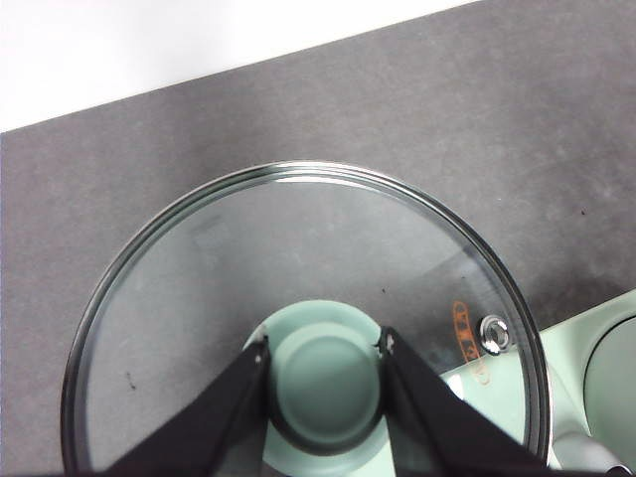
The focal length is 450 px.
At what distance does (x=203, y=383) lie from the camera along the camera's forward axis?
1.269ft

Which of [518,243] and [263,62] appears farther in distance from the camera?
[263,62]

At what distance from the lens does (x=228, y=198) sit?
0.551ft

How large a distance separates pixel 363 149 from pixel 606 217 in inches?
10.10

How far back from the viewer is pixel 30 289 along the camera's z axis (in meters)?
0.403

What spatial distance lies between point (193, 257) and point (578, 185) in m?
0.395

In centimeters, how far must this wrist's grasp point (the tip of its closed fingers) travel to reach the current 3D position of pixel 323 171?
7.4

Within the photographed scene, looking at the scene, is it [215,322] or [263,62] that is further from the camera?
[263,62]

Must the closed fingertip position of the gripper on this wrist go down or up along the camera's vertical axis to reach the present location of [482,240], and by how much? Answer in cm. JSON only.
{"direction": "up", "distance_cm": 2.9}

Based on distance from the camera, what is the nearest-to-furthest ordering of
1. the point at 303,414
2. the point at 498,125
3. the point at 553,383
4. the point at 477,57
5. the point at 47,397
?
the point at 303,414 < the point at 553,383 < the point at 47,397 < the point at 498,125 < the point at 477,57

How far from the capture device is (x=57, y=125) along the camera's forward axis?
1.525ft

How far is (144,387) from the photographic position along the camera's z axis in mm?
381

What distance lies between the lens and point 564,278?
43.4 centimetres

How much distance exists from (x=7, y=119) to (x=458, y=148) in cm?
45.8

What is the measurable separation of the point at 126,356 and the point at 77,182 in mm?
181

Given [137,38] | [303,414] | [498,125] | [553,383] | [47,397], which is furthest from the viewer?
[498,125]

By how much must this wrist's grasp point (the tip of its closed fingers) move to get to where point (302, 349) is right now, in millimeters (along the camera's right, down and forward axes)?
(-6, -3, -15)

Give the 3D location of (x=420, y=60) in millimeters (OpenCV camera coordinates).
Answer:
(110, -208, 525)

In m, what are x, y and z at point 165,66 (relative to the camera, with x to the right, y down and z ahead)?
(-0.165, -0.178, 0.467)

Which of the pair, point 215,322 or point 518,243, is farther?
point 518,243

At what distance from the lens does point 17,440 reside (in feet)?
1.177

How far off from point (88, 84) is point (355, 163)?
27.5 centimetres

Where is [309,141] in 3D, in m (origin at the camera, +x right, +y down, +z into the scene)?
(-0.017, -0.103, 0.477)

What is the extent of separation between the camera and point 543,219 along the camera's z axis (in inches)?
17.97

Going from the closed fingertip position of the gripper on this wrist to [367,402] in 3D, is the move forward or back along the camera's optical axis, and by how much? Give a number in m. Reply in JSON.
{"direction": "back", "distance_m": 0.018}

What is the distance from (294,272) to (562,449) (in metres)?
0.248

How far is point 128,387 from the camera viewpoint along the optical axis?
38.0 centimetres
